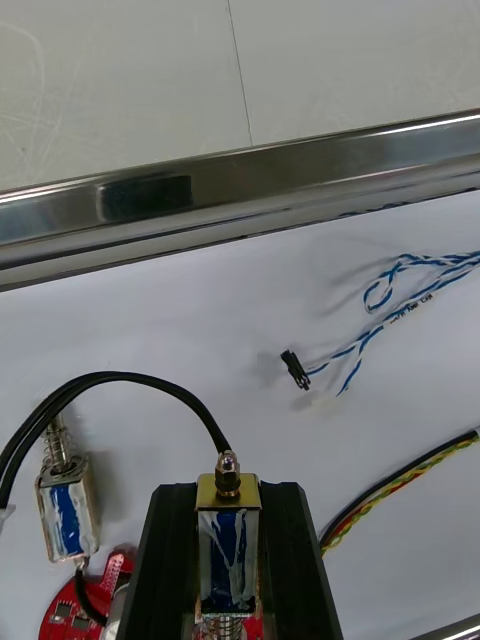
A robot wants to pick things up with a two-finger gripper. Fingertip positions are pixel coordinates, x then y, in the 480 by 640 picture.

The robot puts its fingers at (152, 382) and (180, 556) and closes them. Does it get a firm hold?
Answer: No

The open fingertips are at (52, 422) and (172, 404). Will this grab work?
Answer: No

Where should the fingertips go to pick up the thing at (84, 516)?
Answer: [[7, 490], [127, 469]]

